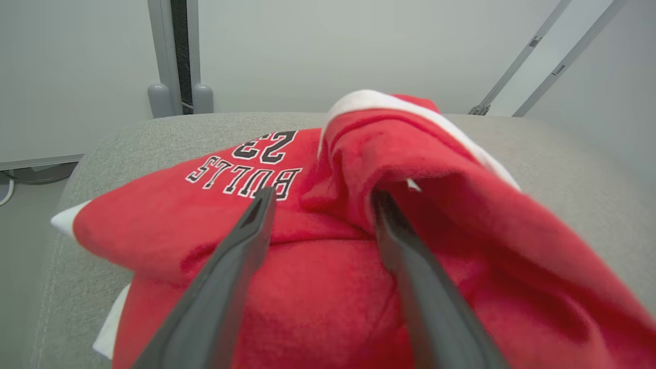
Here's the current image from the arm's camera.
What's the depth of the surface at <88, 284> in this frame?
158 millimeters.
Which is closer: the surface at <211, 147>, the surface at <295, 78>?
The surface at <211, 147>.
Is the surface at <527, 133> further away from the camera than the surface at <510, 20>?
No.
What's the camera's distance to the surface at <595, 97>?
692 millimeters.
